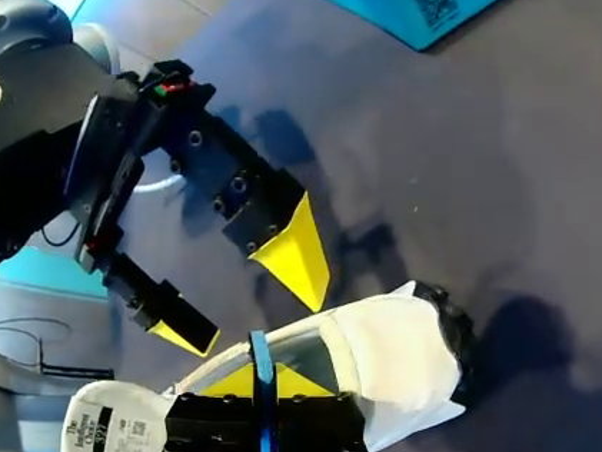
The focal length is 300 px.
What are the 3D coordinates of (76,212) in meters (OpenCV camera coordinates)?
(-0.110, -0.009, 0.119)

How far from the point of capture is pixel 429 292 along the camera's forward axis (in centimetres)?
17.0

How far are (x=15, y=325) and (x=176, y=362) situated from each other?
212.3 centimetres

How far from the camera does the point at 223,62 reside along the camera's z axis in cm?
44.7

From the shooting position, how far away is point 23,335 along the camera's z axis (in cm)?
131.1

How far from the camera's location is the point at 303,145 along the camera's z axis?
28.3 cm

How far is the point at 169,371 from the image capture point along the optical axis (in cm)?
32.1

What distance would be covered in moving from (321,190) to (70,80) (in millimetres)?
205

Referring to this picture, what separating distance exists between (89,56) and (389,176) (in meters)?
0.210

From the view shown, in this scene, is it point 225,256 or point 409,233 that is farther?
point 225,256

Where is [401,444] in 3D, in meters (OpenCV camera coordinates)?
(0.073, 0.142, 0.155)

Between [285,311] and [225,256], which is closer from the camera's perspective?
[285,311]

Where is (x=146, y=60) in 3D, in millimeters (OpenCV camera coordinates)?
(-935, -1086, 1527)

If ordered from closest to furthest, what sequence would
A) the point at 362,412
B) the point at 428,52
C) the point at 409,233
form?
the point at 362,412 < the point at 409,233 < the point at 428,52

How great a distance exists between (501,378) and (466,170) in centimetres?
13.6

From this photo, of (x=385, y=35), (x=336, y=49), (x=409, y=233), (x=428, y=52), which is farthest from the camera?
(x=336, y=49)

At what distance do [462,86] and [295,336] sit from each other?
221 mm

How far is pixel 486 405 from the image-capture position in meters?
0.134

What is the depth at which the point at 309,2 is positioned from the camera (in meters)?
0.352

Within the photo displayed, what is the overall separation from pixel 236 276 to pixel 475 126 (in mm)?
252

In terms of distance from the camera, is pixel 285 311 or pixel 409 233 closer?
pixel 409 233

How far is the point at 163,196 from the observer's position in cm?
44.0

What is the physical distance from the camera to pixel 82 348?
1761 mm
